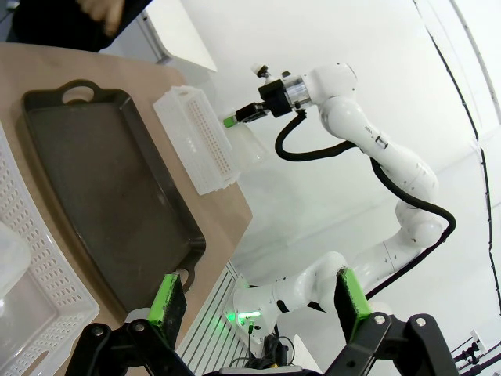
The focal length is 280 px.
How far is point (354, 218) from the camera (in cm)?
162.2
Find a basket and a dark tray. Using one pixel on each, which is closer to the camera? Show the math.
Basket: at (207, 157), depth ≈ 68.3 cm
Dark tray: at (127, 213), depth ≈ 45.5 cm
Compare the depths: 45.5 < 68.3
Answer: dark tray
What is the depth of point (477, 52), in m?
1.064
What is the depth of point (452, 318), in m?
1.644
